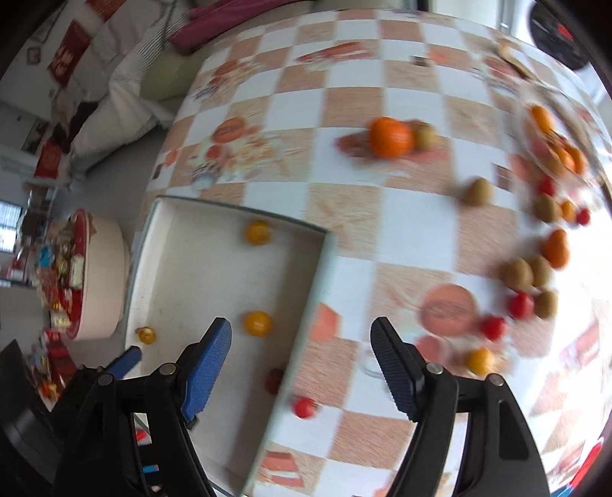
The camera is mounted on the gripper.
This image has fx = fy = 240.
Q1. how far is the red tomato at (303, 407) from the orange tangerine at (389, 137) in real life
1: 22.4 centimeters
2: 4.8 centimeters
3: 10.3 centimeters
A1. 1

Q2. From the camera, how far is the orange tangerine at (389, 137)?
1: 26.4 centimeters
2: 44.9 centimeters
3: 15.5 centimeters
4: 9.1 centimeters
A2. 3

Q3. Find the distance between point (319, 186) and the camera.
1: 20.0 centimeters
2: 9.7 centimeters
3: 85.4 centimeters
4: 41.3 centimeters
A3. 1

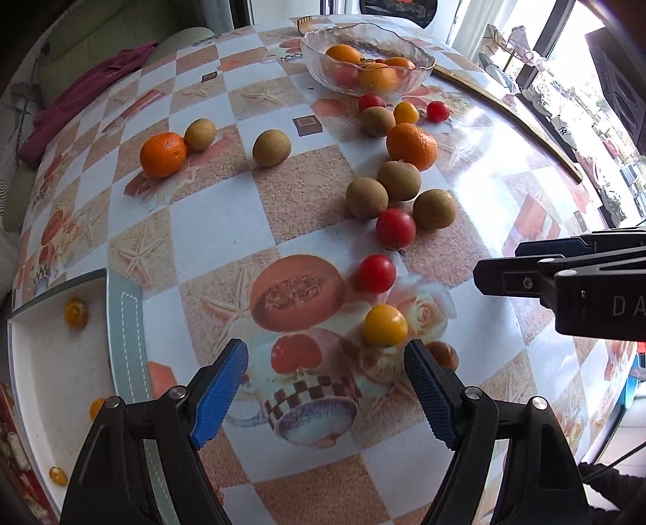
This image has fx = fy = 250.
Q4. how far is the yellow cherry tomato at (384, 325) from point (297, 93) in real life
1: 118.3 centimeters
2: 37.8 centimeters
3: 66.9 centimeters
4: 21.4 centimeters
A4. 4

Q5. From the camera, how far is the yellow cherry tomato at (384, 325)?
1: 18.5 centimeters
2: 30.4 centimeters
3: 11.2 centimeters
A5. 3

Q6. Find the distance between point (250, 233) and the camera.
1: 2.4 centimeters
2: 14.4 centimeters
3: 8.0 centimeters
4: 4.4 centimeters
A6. 2

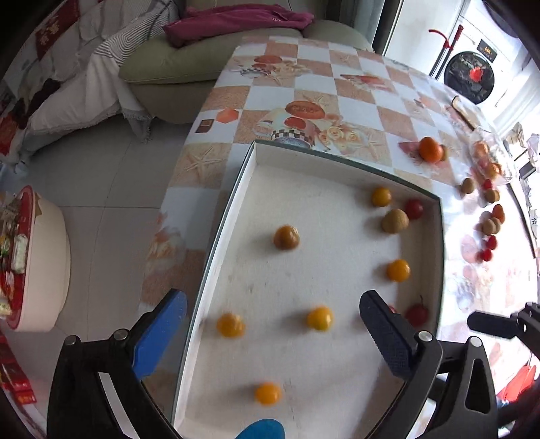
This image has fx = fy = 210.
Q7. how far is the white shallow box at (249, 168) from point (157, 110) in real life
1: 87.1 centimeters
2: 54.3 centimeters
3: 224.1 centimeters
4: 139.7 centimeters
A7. 1

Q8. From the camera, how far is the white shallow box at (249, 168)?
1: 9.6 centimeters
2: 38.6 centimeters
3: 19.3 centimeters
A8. 3

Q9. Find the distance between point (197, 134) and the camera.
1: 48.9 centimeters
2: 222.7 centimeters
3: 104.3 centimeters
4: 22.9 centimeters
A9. 4

